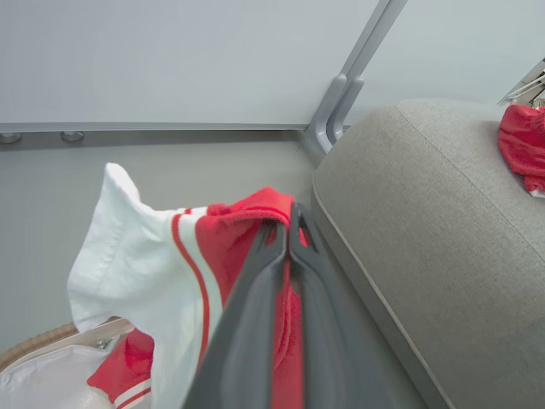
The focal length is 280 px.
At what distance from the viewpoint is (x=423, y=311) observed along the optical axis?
38.7 centimetres

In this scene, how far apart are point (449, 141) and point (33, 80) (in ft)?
2.02

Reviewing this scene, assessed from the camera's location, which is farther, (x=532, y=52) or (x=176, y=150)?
(x=532, y=52)

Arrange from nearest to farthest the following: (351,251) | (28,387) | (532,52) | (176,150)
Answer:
(28,387) < (351,251) < (176,150) < (532,52)

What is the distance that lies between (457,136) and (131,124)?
0.56m

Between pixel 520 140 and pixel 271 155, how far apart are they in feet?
1.70

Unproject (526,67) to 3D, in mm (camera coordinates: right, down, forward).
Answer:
(1033, -554, 1036)

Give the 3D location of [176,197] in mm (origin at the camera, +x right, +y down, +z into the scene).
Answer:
(-190, -15, 556)

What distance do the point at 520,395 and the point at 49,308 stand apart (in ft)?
1.98

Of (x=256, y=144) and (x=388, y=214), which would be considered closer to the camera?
(x=388, y=214)

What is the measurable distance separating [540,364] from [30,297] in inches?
25.08

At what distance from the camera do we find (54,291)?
1.274ft

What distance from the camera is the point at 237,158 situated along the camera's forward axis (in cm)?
68.9

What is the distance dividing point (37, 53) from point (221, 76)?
282 mm

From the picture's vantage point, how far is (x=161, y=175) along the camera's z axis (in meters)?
0.57

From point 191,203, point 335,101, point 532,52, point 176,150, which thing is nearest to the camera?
point 191,203

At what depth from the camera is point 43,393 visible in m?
0.25

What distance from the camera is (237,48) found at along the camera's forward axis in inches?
19.56

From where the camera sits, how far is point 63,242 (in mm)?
431

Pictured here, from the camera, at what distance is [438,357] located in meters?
0.38

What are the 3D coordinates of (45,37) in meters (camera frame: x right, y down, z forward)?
(-0.311, -0.228, 0.361)

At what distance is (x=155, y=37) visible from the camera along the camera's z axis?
1.388 feet
